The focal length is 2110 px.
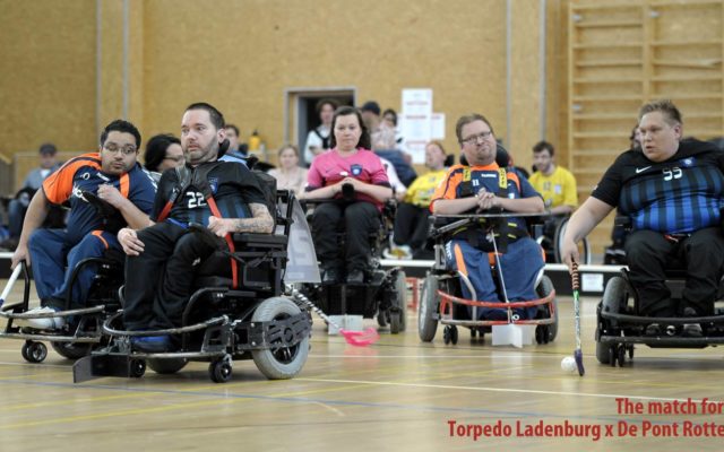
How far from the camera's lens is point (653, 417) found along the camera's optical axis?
6747 millimetres

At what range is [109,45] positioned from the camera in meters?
30.9

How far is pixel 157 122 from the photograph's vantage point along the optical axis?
102 ft

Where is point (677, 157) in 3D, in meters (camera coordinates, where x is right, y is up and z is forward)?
(1.46, 0.32, 9.82)

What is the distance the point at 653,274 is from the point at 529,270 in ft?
6.89

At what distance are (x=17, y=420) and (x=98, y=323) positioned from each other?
2849 millimetres

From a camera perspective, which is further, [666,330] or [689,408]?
[666,330]

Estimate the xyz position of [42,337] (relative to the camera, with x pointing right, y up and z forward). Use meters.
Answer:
(-1.46, -0.51, 9.68)

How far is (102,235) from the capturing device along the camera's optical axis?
980cm

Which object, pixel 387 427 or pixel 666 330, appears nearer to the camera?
pixel 387 427

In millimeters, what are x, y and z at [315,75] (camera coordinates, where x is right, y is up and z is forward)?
(-657, 2115, 29591)

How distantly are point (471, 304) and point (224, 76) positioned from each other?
1930 centimetres

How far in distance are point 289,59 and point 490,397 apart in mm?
22252

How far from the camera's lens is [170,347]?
8.59 metres

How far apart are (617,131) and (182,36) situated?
23.0ft

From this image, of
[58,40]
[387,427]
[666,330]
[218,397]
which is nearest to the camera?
[387,427]

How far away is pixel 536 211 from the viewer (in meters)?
11.8

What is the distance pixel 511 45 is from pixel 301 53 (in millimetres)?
3413

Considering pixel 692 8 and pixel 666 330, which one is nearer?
pixel 666 330

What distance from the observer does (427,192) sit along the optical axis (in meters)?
22.1

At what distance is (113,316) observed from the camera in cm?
901

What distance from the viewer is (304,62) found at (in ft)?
97.2

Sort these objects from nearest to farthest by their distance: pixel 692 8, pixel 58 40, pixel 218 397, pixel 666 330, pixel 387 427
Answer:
pixel 387 427, pixel 218 397, pixel 666 330, pixel 692 8, pixel 58 40
